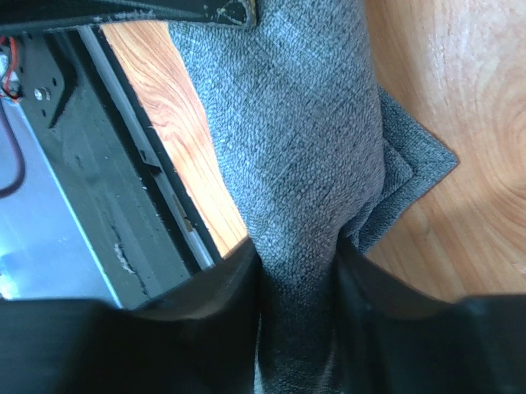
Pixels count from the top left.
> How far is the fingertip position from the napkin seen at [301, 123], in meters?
The Euclidean distance from the gripper fingertips to the napkin seen at [301, 123] is 0.063 meters.
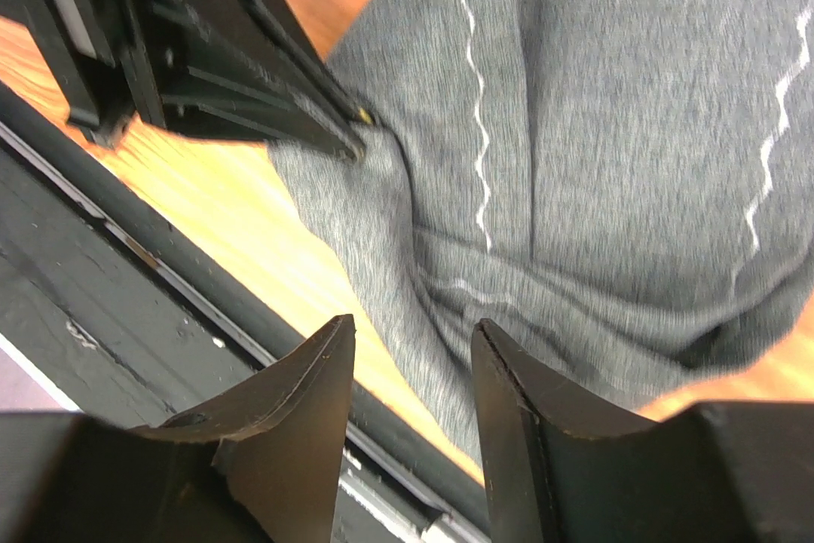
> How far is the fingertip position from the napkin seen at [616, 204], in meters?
The Euclidean distance from the gripper fingertips to the napkin seen at [616, 204] is 0.110 meters.
